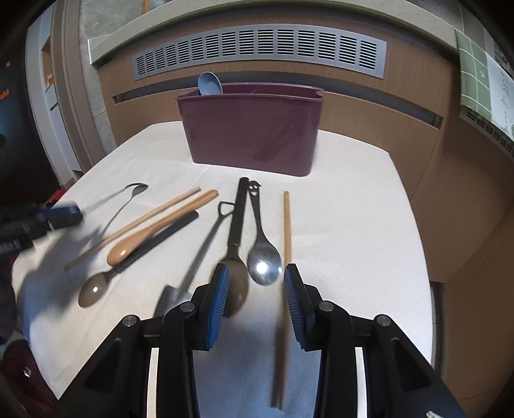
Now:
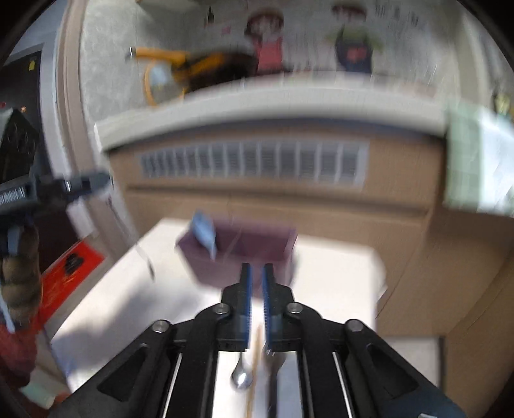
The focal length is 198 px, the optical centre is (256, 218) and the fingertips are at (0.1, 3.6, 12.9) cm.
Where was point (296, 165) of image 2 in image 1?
[314, 49]
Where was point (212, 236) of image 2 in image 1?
[220, 91]
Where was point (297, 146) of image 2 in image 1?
[317, 31]
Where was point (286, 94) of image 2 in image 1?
out of view
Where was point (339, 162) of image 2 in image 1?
[358, 50]
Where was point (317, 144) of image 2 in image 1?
[337, 30]
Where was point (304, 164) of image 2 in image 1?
[322, 49]
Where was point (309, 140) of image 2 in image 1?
[328, 27]
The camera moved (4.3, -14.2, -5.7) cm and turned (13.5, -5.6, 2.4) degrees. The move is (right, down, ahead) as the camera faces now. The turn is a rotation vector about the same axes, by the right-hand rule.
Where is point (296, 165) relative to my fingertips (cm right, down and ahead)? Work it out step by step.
Same point in image 1: (314, 49)
Lens distortion: too large to triangulate
Depth ~ 34.5 cm
Right of the camera ~ 7.4 cm
Down from the camera ~ -9.5 cm
From the fingertips = (right, down, depth) - fingertips = (7.4, -9.5, 34.5) - (0.1, 3.6, 12.9) = (7.3, -13.1, 21.6) cm
Between the fingers? no
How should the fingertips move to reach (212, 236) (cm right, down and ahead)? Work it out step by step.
Same point in image 1: (220, 91)
Lens distortion: too large to triangulate
Depth ~ 34.1 cm
Right of the camera ~ -7.7 cm
Down from the camera ~ 3.2 cm
From the fingertips = (right, down, depth) - fingertips = (-7.7, 3.2, 34.1) - (0.1, 3.6, 12.9) = (-7.8, -0.4, 21.2) cm
Between the fingers? no
